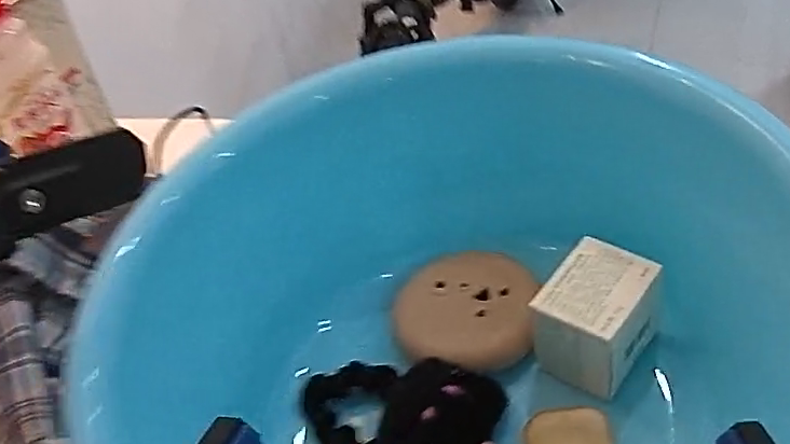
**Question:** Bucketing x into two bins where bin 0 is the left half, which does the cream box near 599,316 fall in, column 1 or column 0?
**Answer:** column 1

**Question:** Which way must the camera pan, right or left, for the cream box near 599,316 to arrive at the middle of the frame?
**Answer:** right

